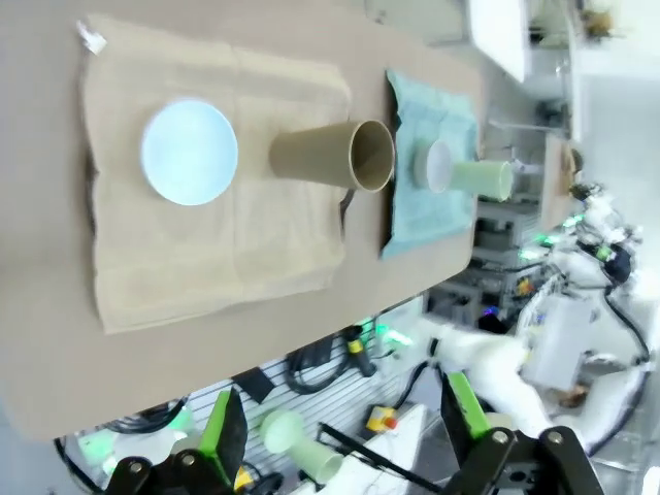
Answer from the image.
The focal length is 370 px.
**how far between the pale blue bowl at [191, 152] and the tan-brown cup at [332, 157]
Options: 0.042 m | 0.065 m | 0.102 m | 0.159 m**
0.159 m

